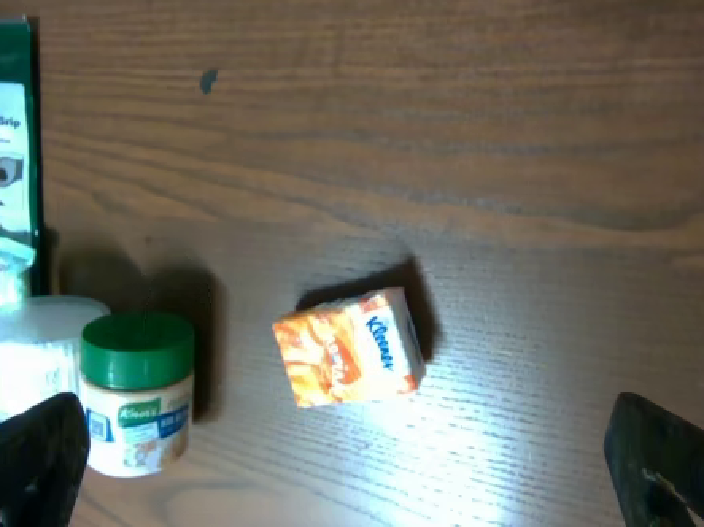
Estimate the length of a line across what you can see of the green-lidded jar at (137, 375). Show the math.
Real size ≈ 9.7 cm
Edge pixels: (137, 313), (137, 475)
Size in the image = 475 − 313 = 162 px
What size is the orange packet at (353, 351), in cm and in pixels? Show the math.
Real size ≈ 7.4 cm
Edge pixels: (286, 369), (414, 336)
Size in the image = √((414 − 286)² + (369 − 336)²) = 132 px
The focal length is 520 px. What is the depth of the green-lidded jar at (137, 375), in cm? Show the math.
Depth = focal length × real size / size in the image = 520 × 9.7 / 162 = 31.1 cm
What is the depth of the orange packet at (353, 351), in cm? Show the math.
Depth = focal length × real size / size in the image = 520 × 7.4 / 132 = 29.2 cm
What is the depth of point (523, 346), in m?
0.264
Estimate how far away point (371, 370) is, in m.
0.261
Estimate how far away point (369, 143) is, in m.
0.275
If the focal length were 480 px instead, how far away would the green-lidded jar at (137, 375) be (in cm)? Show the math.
Depth = focal length × real size / size in the image = 480 × 9.7 / 162 = 28.7 cm
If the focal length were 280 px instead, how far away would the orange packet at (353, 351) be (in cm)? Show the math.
Depth = focal length × real size / size in the image = 280 × 7.4 / 132 = 15.7 cm
